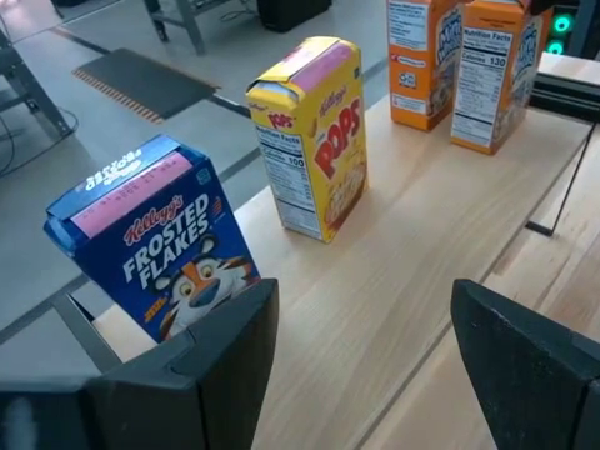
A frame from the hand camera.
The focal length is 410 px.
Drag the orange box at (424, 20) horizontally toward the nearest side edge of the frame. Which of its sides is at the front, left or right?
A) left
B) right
B
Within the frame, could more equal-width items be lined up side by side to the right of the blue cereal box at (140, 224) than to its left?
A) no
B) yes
B
